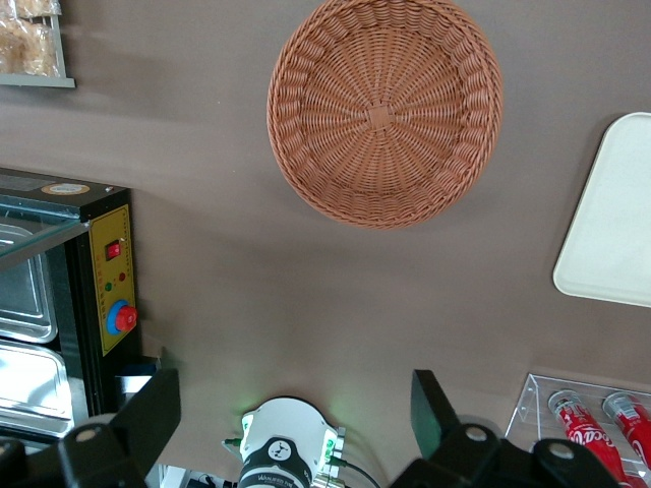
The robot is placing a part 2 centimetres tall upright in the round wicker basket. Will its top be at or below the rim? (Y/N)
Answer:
Y
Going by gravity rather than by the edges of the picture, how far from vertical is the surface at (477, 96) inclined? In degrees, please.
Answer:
29 deg
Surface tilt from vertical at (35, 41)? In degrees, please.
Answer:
71 deg
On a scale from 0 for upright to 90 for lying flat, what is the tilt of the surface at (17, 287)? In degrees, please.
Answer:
86 deg
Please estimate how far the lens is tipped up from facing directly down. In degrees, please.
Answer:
22 deg
